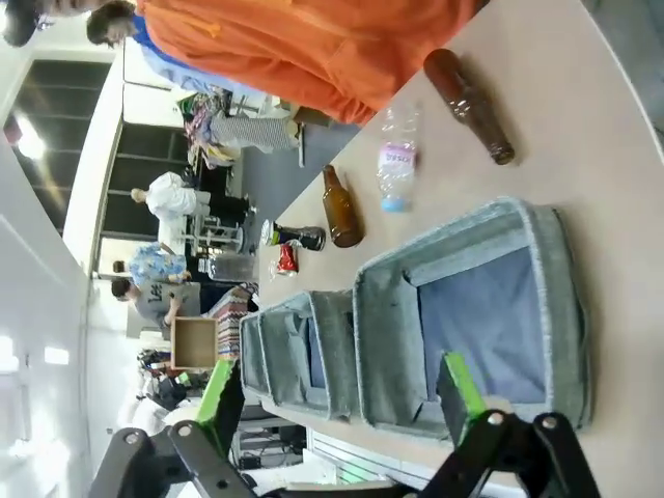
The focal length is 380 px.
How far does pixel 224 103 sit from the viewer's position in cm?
240.4

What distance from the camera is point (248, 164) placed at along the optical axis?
5497mm

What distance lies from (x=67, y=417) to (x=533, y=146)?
546.1 cm

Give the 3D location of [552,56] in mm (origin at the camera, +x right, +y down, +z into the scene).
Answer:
(244, -221, 319)

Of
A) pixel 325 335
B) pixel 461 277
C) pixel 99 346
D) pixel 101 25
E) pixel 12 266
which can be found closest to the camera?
pixel 461 277

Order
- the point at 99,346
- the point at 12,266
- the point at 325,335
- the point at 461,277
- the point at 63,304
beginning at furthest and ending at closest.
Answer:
the point at 99,346
the point at 63,304
the point at 12,266
the point at 325,335
the point at 461,277

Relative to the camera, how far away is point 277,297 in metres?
1.091

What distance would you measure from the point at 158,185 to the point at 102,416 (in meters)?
3.739

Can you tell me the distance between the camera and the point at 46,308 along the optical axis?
128.21 inches

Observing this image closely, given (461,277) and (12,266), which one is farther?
(12,266)

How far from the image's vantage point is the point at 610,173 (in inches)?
10.63

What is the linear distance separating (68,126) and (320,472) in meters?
6.420

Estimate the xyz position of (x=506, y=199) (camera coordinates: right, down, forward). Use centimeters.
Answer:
(15.1, -4.9, 29.5)

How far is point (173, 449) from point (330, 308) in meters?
0.501

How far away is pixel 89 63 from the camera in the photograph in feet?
16.096

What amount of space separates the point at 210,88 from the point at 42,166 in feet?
16.457

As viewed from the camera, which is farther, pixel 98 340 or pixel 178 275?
pixel 98 340

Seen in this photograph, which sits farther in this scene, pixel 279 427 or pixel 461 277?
pixel 279 427

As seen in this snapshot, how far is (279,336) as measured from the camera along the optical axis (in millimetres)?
834

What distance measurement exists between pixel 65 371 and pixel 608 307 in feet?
17.707

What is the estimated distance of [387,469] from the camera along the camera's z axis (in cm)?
74.7

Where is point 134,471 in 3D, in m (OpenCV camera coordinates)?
(-0.057, 0.061, 0.083)

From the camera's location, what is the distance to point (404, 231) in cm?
56.4
